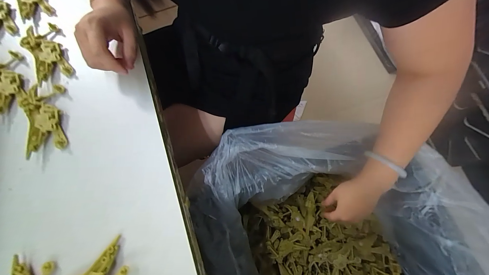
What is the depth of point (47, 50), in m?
0.32
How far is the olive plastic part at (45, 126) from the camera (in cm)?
30.7
